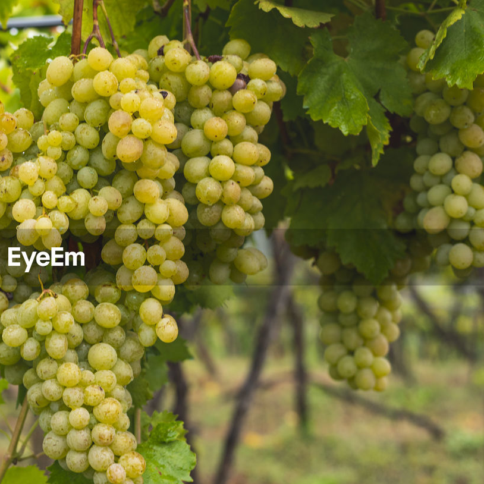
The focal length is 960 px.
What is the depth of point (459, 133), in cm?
74.2
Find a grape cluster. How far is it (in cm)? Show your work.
Pixel: (113, 215)
Edges: (44, 451), (181, 44)
Size in pixels = √((181 − 44)² + (451 − 44)²) = 429 px
True size ≈ 29.6 cm
Distance = focal length × true size / size in pixels = 960 × 29.6 / 429 = 66.2 cm
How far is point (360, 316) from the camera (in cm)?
87.6
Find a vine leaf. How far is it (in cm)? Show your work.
Pixel: (356, 79)
Edges: (345, 134), (370, 15)
Size in pixels = √((370 − 345)² + (134 − 15)²) = 122 px
True size ≈ 9.4 cm
Distance = focal length × true size / size in pixels = 960 × 9.4 / 122 = 74.0 cm
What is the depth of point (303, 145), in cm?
85.3
